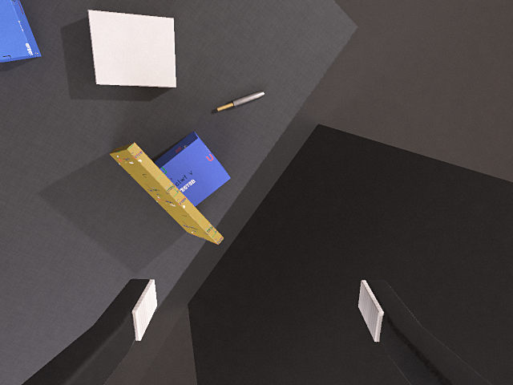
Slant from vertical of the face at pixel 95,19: 90°
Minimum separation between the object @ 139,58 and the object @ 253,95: 0.045 m
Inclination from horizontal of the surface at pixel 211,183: 0°
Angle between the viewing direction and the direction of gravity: 25°
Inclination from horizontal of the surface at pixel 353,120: 0°
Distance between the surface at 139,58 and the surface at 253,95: 0.114 m
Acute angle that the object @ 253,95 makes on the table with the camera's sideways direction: 18°
